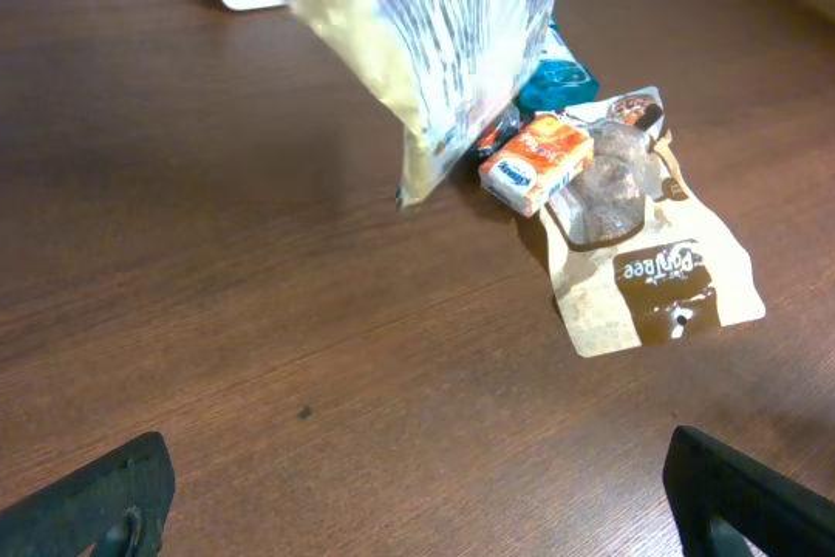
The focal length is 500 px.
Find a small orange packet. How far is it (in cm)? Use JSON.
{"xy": [546, 155], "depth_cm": 37.5}
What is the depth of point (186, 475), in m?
0.25
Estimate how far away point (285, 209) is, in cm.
35.3
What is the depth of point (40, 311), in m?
0.28
